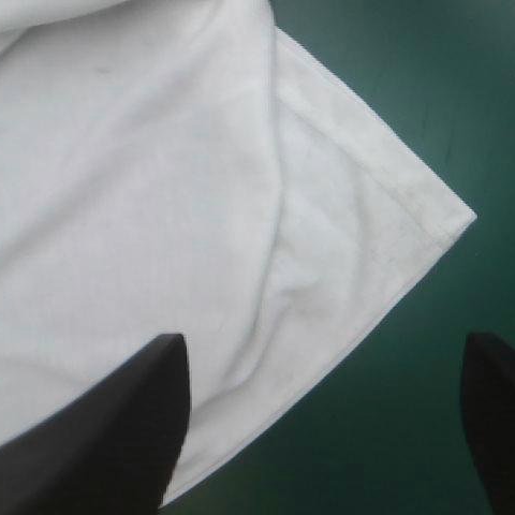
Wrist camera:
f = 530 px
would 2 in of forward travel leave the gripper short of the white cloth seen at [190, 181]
Yes.
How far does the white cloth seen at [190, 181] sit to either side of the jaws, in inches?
left 2.5
